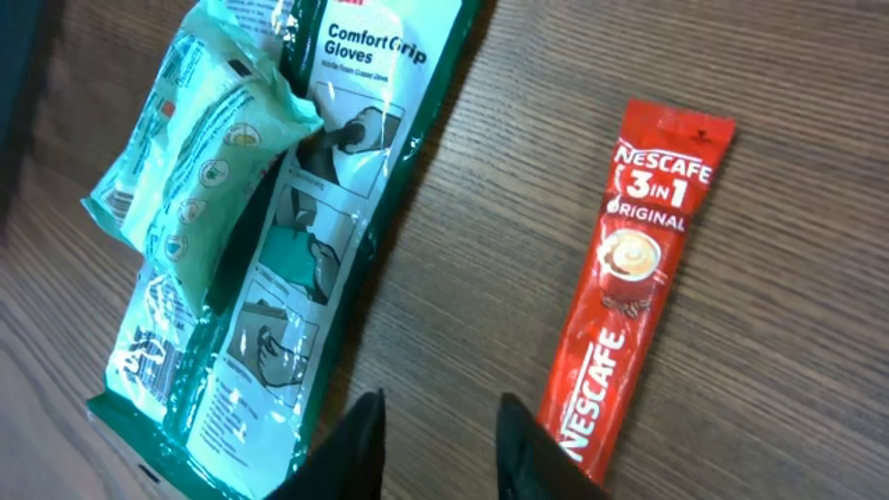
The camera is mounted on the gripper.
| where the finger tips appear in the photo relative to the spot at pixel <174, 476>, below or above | Above. |
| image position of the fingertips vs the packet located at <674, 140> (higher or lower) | Lower. |
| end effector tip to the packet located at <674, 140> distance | 0.116 meters. |
